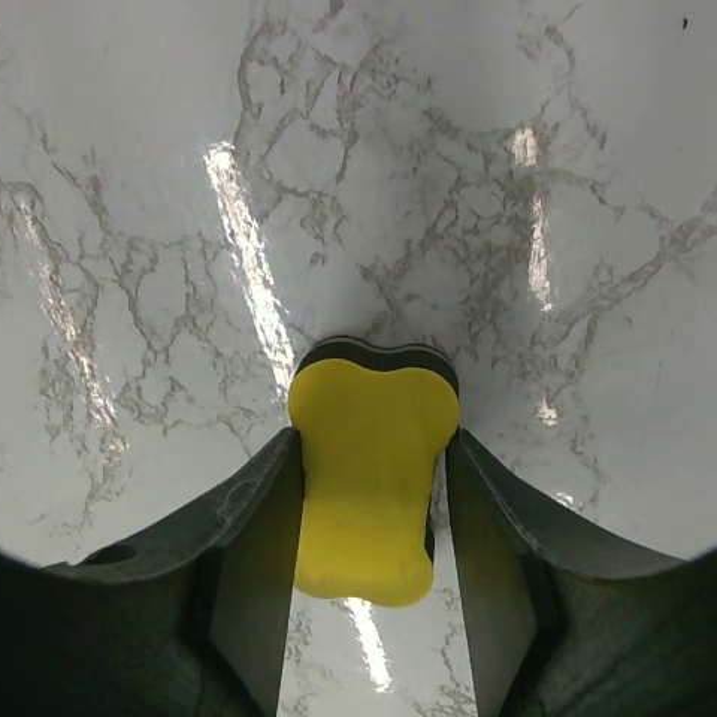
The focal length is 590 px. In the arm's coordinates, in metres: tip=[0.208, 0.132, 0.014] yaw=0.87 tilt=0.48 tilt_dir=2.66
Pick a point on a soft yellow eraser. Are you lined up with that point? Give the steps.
Soft yellow eraser: pixel (368, 501)
Going straight down, the gripper lands at: (373, 441)
Offset right in the picture ≈ 0.001 m
Offset up in the picture ≈ -0.010 m
Picture right, in the arm's axes = (cos(yaw), sin(yaw)) = (cos(0.87), sin(0.87)) = (0.645, 0.764)
Picture up, in the arm's axes = (-sin(yaw), cos(yaw)) = (-0.764, 0.645)
Move = offset right × picture right + offset up × picture up = 0.001 × (0.645, 0.764) + (-0.010) × (-0.764, 0.645) = (0.008, -0.006) m
Target = tip + move = (0.208, 0.132) + (0.008, -0.006) = (0.216, 0.126) m
Distance to move = √(0.008² + (-0.006)²) = 0.010 m
Lined up (within 0.02 m)? 0.010 < 0.02, so yes
